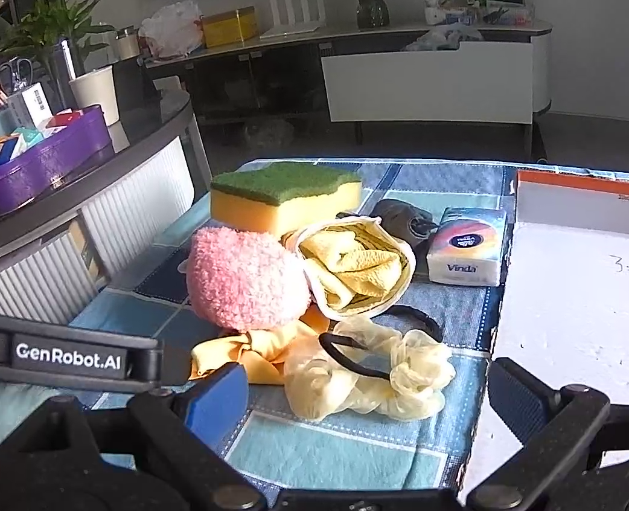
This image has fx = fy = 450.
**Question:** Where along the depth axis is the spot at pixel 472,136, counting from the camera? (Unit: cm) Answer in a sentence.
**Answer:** The range from the camera to the spot at pixel 472,136 is 146.0 cm.

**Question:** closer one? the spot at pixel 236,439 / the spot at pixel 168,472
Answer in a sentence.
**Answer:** Depth-wise, of the spot at pixel 236,439 and the spot at pixel 168,472, the nearer is the spot at pixel 168,472.

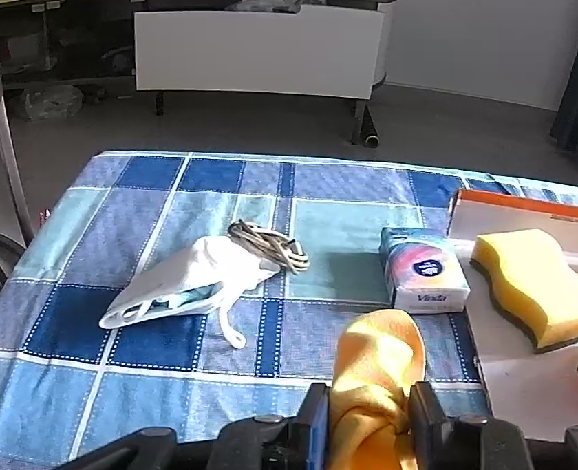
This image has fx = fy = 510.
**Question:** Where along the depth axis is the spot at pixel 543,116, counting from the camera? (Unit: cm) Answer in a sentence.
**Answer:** The range from the camera to the spot at pixel 543,116 is 164.6 cm.

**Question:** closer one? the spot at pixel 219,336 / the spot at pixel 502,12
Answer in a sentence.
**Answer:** Depth-wise, of the spot at pixel 219,336 and the spot at pixel 502,12, the nearer is the spot at pixel 219,336.

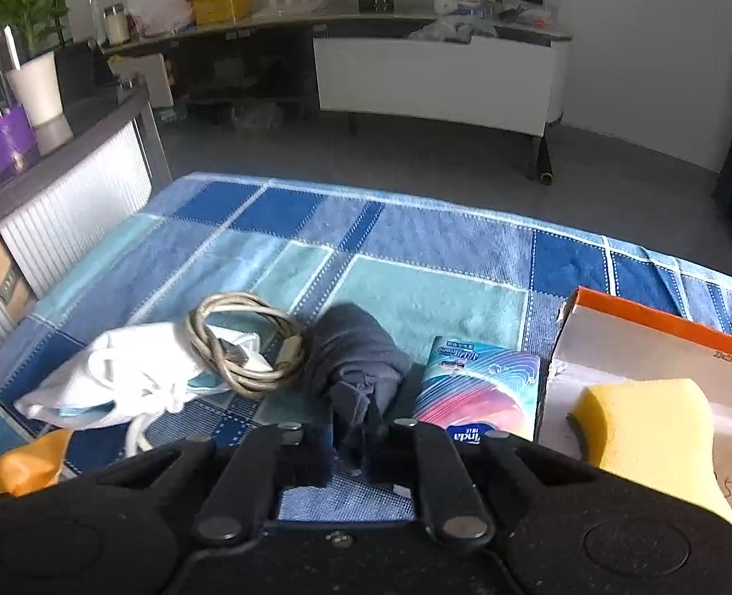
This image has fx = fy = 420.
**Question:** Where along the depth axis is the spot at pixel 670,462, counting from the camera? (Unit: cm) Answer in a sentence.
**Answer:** The range from the camera to the spot at pixel 670,462 is 12.4 cm.

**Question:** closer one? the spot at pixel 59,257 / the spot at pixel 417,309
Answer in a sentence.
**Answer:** Depth-wise, of the spot at pixel 59,257 and the spot at pixel 417,309, the nearer is the spot at pixel 417,309.

